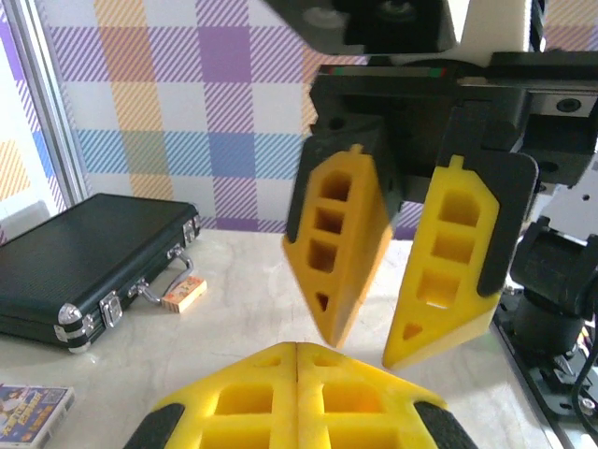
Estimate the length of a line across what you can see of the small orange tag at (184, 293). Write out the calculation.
Real size ≈ 6.1 cm
Opposite edges: (168, 309), (200, 278)
Apparent size = √((200 - 168)² + (309 - 278)²) = 45 px
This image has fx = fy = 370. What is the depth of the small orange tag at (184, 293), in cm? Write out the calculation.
Distance = focal length × real size / apparent size = 370 × 6.1 / 45 = 50.2 cm
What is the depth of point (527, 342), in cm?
40.4
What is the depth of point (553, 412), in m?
0.340
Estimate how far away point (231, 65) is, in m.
0.629
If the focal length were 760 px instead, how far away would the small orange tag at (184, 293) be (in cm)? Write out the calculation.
Distance = focal length × real size / apparent size = 760 × 6.1 / 45 = 103.0 cm
